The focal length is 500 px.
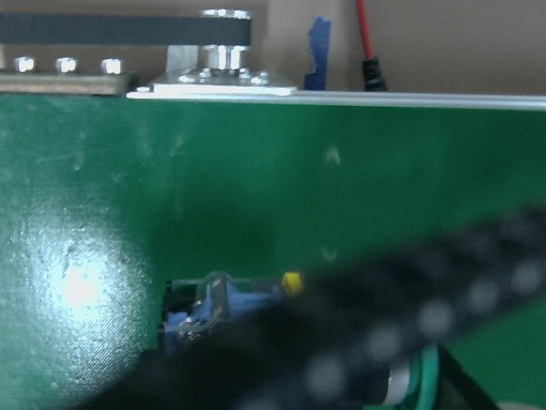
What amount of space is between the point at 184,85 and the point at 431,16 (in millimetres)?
128

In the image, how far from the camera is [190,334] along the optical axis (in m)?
0.151

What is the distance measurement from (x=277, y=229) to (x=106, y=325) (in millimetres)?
74

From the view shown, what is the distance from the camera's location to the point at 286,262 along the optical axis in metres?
0.182

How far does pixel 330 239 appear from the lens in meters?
0.181

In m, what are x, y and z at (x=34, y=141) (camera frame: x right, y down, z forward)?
(-0.078, -0.021, 0.158)

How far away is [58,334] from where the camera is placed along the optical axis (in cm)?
18.3

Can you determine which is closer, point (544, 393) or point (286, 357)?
point (286, 357)

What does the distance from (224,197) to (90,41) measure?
0.070m

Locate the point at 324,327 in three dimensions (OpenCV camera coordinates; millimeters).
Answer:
(13, 31, 127)

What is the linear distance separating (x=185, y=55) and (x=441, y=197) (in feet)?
0.354

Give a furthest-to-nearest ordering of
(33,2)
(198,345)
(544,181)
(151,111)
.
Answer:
(33,2)
(544,181)
(151,111)
(198,345)

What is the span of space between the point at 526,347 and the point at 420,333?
0.095 metres

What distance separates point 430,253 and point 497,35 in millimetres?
137

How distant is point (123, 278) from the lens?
0.178 m

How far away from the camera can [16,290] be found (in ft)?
0.577

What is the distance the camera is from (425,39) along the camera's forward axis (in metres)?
0.229

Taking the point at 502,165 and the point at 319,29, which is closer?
the point at 502,165

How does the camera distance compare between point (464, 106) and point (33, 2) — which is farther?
point (33, 2)

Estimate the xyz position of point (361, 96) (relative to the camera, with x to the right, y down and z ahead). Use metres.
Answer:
(0.030, -0.037, 0.170)

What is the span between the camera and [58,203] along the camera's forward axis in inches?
6.54

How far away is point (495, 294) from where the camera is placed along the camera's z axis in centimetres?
13.9

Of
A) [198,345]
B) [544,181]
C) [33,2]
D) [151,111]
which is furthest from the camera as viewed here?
[33,2]
